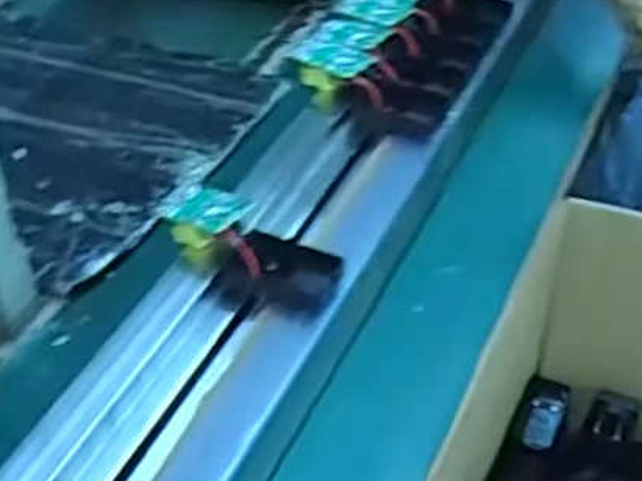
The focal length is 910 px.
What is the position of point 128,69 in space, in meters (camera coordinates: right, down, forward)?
(-0.188, -0.165, 0.905)

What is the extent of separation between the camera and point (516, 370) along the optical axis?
854 millimetres

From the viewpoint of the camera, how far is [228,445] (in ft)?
1.610

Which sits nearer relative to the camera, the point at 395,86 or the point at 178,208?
the point at 178,208

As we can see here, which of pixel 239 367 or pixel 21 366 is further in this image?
pixel 21 366

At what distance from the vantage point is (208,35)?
3.211ft

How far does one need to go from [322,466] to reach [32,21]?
63.6 centimetres

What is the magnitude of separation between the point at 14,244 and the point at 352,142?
0.261 meters

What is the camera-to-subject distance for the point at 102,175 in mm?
768

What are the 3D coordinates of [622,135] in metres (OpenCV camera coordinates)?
(0.324, -0.111, 1.016)

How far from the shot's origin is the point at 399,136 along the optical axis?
0.711m

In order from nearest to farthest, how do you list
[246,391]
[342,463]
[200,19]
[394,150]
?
[246,391]
[342,463]
[394,150]
[200,19]

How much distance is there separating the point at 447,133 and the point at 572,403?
14.47 inches

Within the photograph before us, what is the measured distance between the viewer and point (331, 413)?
0.577m

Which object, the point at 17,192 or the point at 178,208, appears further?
the point at 17,192

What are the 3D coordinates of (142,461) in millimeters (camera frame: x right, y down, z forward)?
(-97, 120, 481)

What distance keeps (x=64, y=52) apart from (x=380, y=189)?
1.390 ft

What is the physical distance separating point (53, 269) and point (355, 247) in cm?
22.4

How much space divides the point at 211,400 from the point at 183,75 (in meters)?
0.454

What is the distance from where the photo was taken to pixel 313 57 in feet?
2.463

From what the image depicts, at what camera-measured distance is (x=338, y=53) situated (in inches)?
29.39

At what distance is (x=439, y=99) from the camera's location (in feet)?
2.411

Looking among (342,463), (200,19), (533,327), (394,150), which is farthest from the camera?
(200,19)
